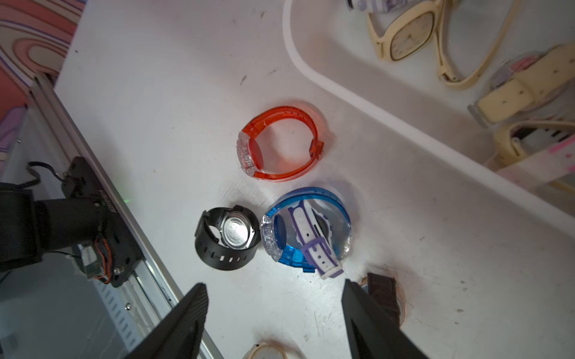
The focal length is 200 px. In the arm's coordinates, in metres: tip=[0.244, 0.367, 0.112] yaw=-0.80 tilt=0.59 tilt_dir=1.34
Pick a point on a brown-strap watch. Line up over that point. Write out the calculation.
Brown-strap watch: at (382, 289)
Spot straight below the gripper: (305, 255)
Error right in the image ≈ 0.052 m
Error up in the image ≈ -0.024 m
Image right, in the arm's axes = (cos(yaw), sin(yaw)) = (cos(-0.80), sin(-0.80)) = (0.697, -0.717)
Image up, in the arm's axes = (-sin(yaw), cos(yaw)) = (0.717, 0.697)
Move = error right × image right + error up × image up = 0.052 × (0.697, -0.717) + (-0.024) × (0.717, 0.697) = (0.019, -0.054) m
Goal = tip + move = (0.244, 0.367) + (0.019, -0.054) = (0.263, 0.313) m
Length of the move = √(0.019² + (-0.054)²) = 0.057 m
Lined up already (within 0.02 m)? 0.057 ≥ 0.02, so no
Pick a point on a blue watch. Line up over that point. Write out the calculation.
Blue watch: at (289, 254)
Spot straight below the gripper: (305, 255)
Error right in the image ≈ -0.020 m
Error up in the image ≈ -0.007 m
Image right, in the arm's axes = (cos(yaw), sin(yaw)) = (cos(-0.80), sin(-0.80)) = (0.697, -0.717)
Image up, in the arm's axes = (-sin(yaw), cos(yaw)) = (0.717, 0.697)
Move = error right × image right + error up × image up = -0.020 × (0.697, -0.717) + (-0.007) × (0.717, 0.697) = (-0.019, 0.009) m
Goal = tip + move = (0.244, 0.367) + (-0.019, 0.009) = (0.225, 0.376) m
Length of the move = √((-0.019)² + 0.009²) = 0.021 m
Lined up already (within 0.02 m)? 0.021 ≥ 0.02, so no
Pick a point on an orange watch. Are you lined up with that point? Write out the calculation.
Orange watch: at (248, 152)
Spot straight below the gripper: (305, 255)
Error right in the image ≈ -0.055 m
Error up in the image ≈ 0.074 m
Image right, in the arm's axes = (cos(yaw), sin(yaw)) = (cos(-0.80), sin(-0.80)) = (0.697, -0.717)
Image up, in the arm's axes = (-sin(yaw), cos(yaw)) = (0.717, 0.697)
Move = error right × image right + error up × image up = -0.055 × (0.697, -0.717) + 0.074 × (0.717, 0.697) = (0.015, 0.091) m
Goal = tip + move = (0.244, 0.367) + (0.015, 0.091) = (0.259, 0.458) m
Length of the move = √(0.015² + 0.091²) = 0.092 m
Lined up (within 0.02 m)? 0.092 ≥ 0.02, so no
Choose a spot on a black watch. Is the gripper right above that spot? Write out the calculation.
Black watch: at (228, 238)
Spot straight below the gripper: (305, 255)
Error right in the image ≈ -0.082 m
Error up in the image ≈ -0.001 m
Image right, in the arm's axes = (cos(yaw), sin(yaw)) = (cos(-0.80), sin(-0.80)) = (0.697, -0.717)
Image up, in the arm's axes = (-sin(yaw), cos(yaw)) = (0.717, 0.697)
Move = error right × image right + error up × image up = -0.082 × (0.697, -0.717) + (-0.001) × (0.717, 0.697) = (-0.058, 0.058) m
Goal = tip + move = (0.244, 0.367) + (-0.058, 0.058) = (0.186, 0.425) m
Length of the move = √((-0.058)² + 0.058²) = 0.082 m
Lined up (within 0.02 m)? 0.082 ≥ 0.02, so no
